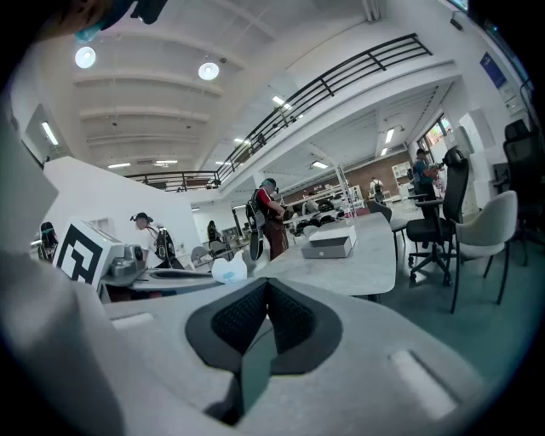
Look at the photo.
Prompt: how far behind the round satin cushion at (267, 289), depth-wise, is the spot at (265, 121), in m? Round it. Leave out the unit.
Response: Not in view

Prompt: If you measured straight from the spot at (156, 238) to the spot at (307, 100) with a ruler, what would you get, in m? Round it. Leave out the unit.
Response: 4.0

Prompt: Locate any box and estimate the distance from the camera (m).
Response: (329, 242), 0.7 metres

